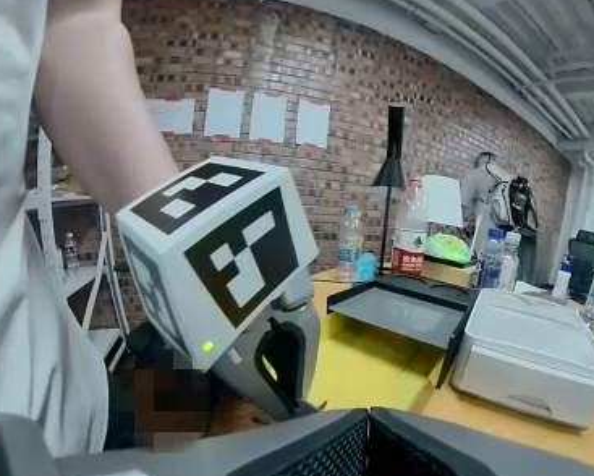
Find the distance between the point at (452, 314) and the point at (509, 153). (in feet) A rough figure will do. Answer: About 10 feet.
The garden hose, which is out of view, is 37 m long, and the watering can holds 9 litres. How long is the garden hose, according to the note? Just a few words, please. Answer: 37 m
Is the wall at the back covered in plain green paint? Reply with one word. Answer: No
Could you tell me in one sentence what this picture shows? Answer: Someone holds a gripper topped with a black-and-white patterned cube beside a wooden table with bottles, a black lamp, a yellow-bottomed container and a white box-like object, in a room with a brick wall.
How much distance lies between the point at (360, 88) and the point at (415, 68), point to point in feet? A rough figure will do. Answer: About 2 feet.
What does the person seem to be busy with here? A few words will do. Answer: Using a hand-held gripper at a table
How distant is the point at (521, 182) from the spot seen at (356, 363) in feet? A rough figure will do. Answer: About 6 feet.
Could you estimate how far the spot seen at (356, 363) is from the camera in feet? A rough figure will do. Answer: About 1 foot.
